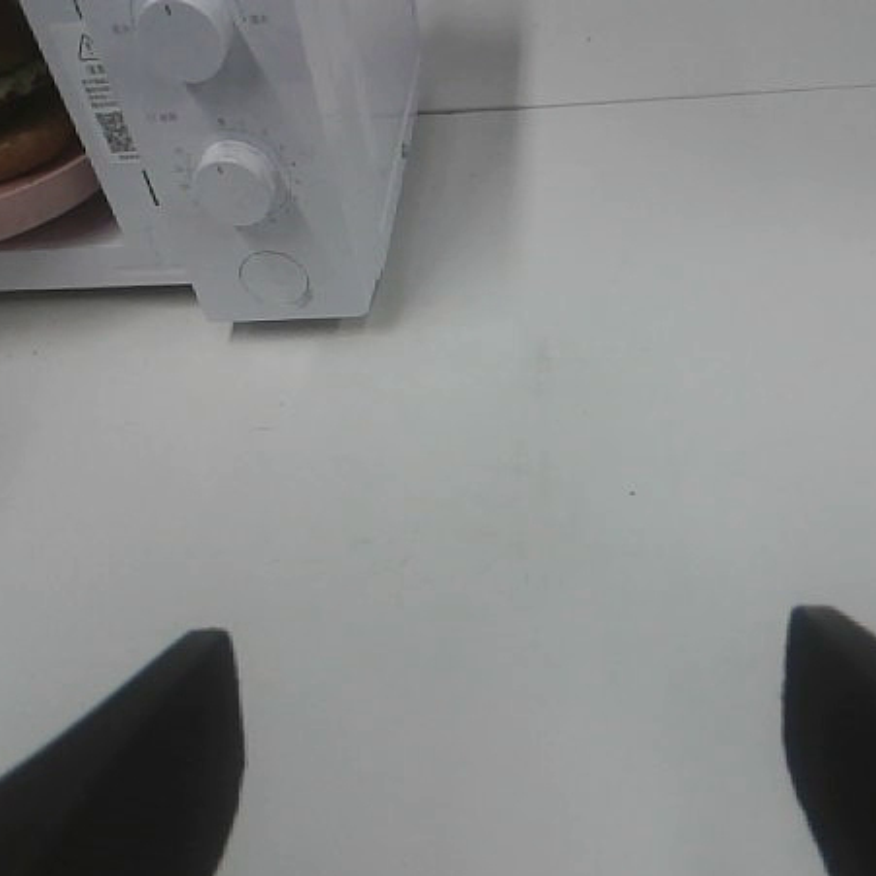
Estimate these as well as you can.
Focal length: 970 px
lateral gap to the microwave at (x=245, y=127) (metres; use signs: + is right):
-0.111
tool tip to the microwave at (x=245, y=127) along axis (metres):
0.370
